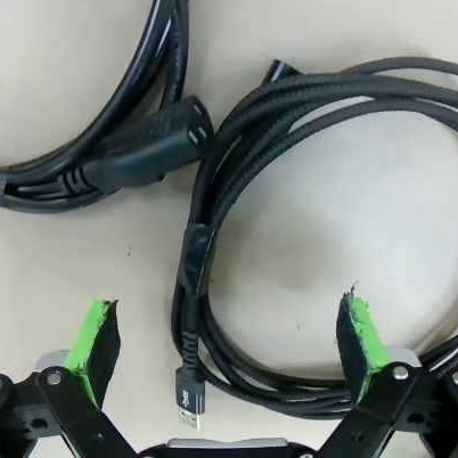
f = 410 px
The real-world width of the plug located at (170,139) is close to 2.0 centimeters.
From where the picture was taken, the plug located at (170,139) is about 12.3 centimeters away.
